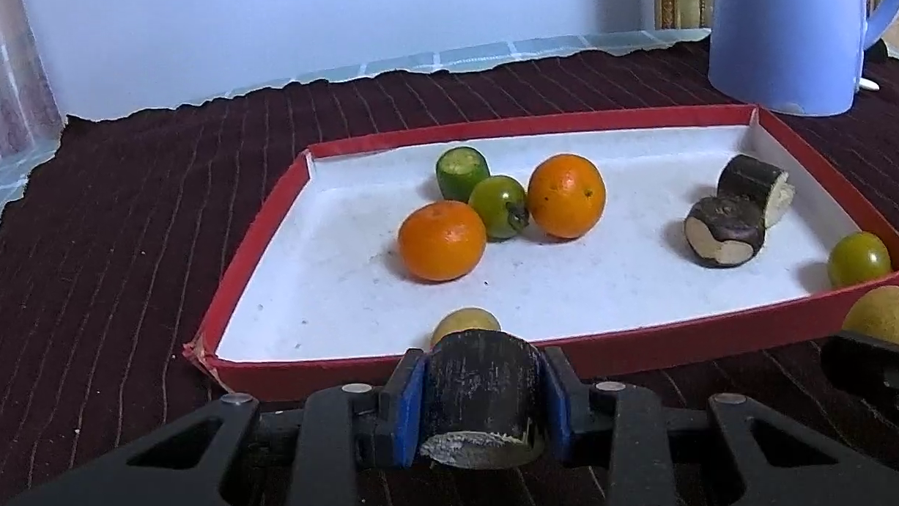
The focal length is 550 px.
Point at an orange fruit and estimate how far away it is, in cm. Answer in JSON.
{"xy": [441, 237], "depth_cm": 26.3}
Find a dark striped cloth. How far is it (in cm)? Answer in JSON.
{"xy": [50, 359], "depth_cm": 24.3}
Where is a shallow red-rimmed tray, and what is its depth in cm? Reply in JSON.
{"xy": [314, 303], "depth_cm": 27.1}
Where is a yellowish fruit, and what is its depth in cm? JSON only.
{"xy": [889, 313], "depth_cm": 13.1}
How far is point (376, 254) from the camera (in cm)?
30.1
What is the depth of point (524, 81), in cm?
51.7
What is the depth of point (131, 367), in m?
0.239
